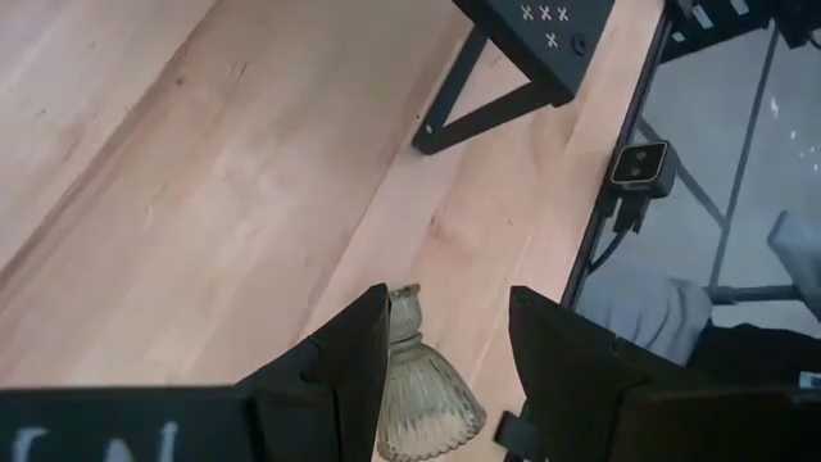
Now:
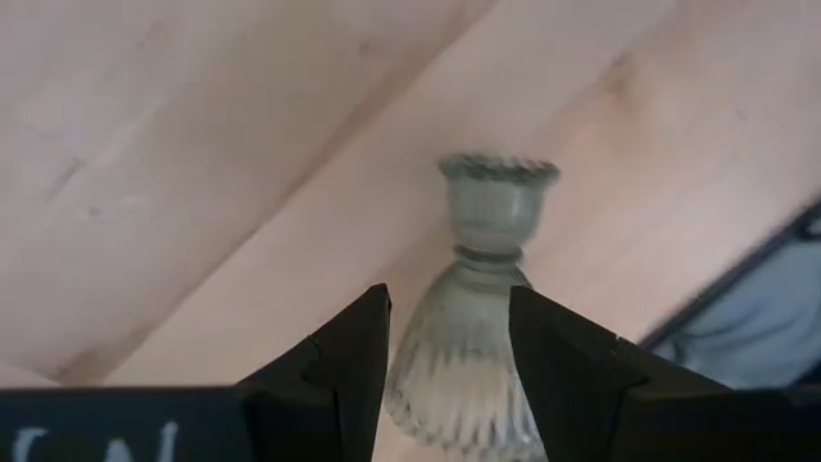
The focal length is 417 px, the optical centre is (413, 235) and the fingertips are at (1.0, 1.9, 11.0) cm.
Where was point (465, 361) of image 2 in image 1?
[422, 418]
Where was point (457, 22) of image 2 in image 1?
[347, 232]
